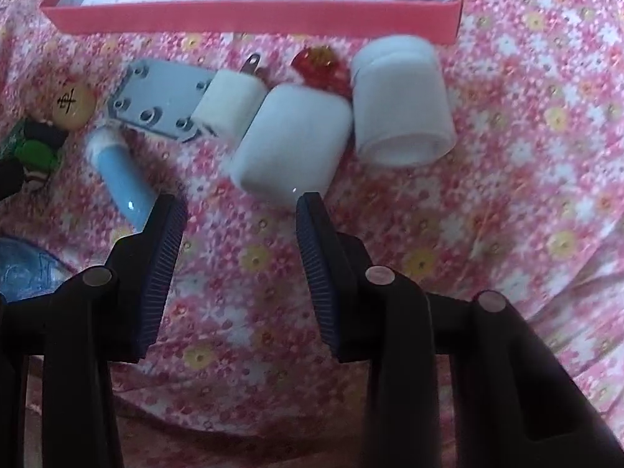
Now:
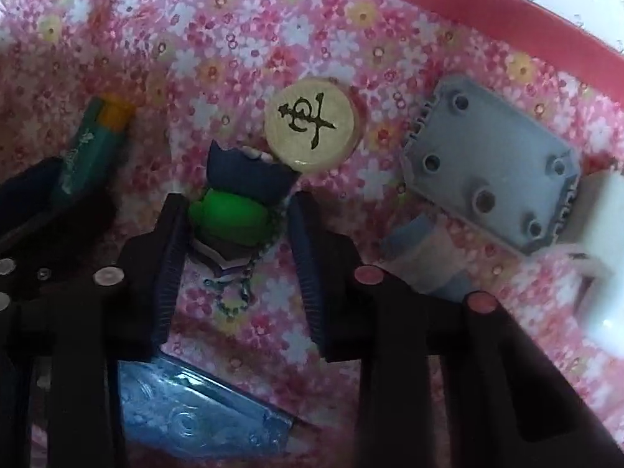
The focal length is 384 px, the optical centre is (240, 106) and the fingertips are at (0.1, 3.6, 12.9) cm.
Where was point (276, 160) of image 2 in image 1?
[54, 124]
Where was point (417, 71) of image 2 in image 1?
[127, 65]
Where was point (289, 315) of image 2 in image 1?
[62, 204]
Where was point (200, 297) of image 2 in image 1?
[29, 205]
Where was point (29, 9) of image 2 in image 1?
out of view
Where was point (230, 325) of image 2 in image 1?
[40, 217]
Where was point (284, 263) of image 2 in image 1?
[61, 178]
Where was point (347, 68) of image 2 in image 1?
[95, 75]
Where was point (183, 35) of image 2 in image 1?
[30, 83]
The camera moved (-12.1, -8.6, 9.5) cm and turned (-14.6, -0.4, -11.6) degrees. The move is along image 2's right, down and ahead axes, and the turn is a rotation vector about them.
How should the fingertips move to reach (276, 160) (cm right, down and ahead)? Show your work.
Same point in image 1: (54, 124)
Lens distortion: too large to triangulate
Depth by eye ≈ 12.1 cm
Right of the camera = (x - centre x) × depth / focal length = (276 - 240) × 12.1 / 384 = 1.1 cm
Down from the camera = (y - centre y) × depth / focal length = (160 - 106) × 12.1 / 384 = 1.7 cm
Offset = (right, down, depth) - fingertips = (1.1, 1.7, 12.1) - (0.1, 3.6, 12.9) = (1.0, -1.9, -0.8) cm
Would the fingertips close on that exact spot? no
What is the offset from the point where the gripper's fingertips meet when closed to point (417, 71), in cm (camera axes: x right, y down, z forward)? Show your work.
Same point in image 1: (127, 65)
Lens distortion: too large to triangulate
Depth by eye ≈ 12.7 cm
Right of the camera ≈ 6.3 cm
Down from the camera ≈ -1.2 cm
Offset = (right, down, depth) - fingertips = (6.3, -1.2, 12.7) - (0.1, 3.6, 12.9) = (6.2, -4.8, -0.2) cm
Would the fingertips close on that exact spot? no
